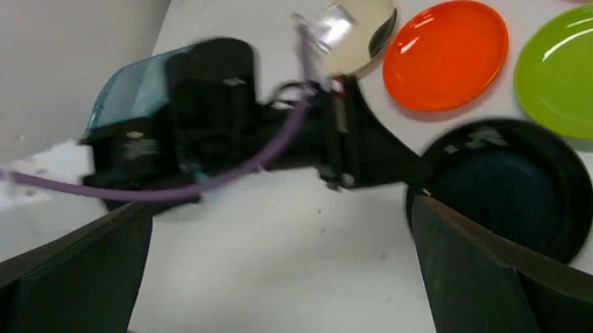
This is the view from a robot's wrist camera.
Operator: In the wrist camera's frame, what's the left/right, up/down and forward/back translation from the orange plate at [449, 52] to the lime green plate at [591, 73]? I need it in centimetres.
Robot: 10.3 centimetres to the right, 4.2 centimetres down, 10.7 centimetres back
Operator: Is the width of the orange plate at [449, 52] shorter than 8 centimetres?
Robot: No
